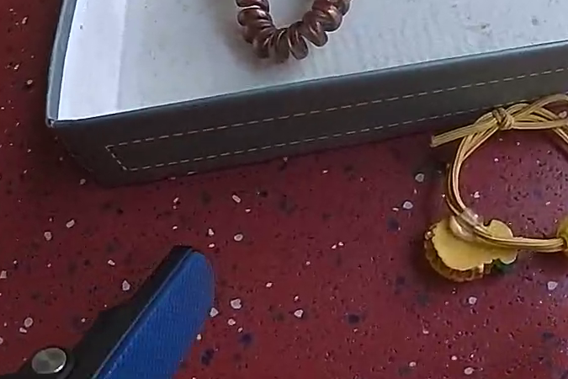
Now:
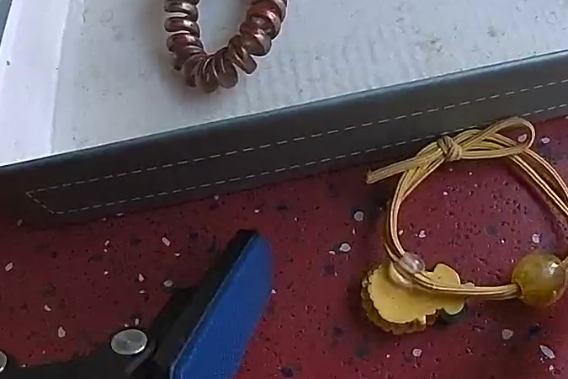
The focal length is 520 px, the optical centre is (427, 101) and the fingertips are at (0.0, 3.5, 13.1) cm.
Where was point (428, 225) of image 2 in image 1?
[483, 186]
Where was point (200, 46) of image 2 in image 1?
[270, 21]
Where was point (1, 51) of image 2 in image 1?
[75, 16]
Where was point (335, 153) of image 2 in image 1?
[397, 120]
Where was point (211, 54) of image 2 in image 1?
[283, 28]
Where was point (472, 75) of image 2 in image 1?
[518, 53]
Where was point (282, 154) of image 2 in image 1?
[348, 118]
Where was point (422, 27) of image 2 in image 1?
[473, 13]
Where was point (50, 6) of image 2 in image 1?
out of view
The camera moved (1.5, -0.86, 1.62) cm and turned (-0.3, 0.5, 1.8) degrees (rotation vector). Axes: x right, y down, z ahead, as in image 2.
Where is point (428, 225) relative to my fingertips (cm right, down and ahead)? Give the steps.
In image 1: (483, 186)
Lens distortion: small
Without the rotation = (483, 186) rotated by (0.3, -0.5, -1.8) degrees = (481, 181)
Shift in x = 481 - 428 = 53 px
Pixels from centre = 481 - 427 = 54 px
Depth = (focal length * move right - pixels from centre * move ahead) / shift = (520 * 1.5 - 54 * 1.62) / 53 = (780 - 87.48) / 53 = 692.52 / 53 = 13.1 cm
Right of the camera = (x - centre x) * depth / focal length = (428 - 427) * 13.1 / 520 = 0.0 cm
Down from the camera = (y - centre y) * depth / focal length = (225 - 101) * 13.1 / 520 = 3.1 cm
Offset = (right, down, depth) - fingertips = (0.0, 3.1, 13.1) - (0.0, 3.5, 13.1) = (0.0, -0.4, 0.0) cm
Is that point where the fingertips would close? yes
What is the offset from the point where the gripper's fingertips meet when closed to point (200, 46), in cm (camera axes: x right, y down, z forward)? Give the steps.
In image 1: (270, 21)
Lens distortion: too large to triangulate
Depth ≈ 14.3 cm
Right of the camera ≈ -6.7 cm
Down from the camera ≈ -1.6 cm
Offset = (right, down, depth) - fingertips = (-6.7, -1.6, 14.3) - (0.0, 3.5, 13.1) = (-6.7, -5.1, 1.2) cm
Is that point where the fingertips would close? no
